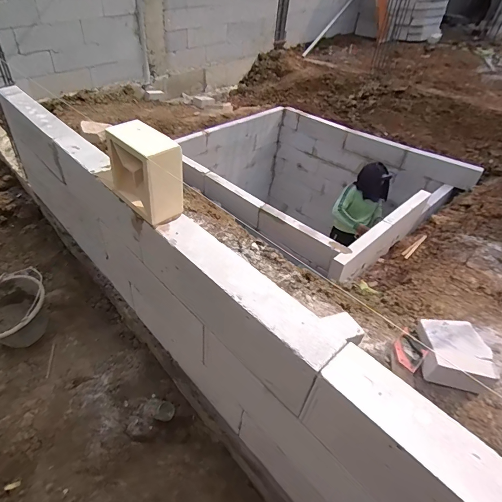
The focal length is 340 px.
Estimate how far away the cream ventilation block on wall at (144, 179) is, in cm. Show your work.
Endpoints: (148, 125), (148, 223)
Physical size ≈ 26.1 cm
Apparent size = 223 − 125 = 98 px
Depth = focal length × physical size / apparent size = 340 × 26.1 / 98 = 90.6 cm
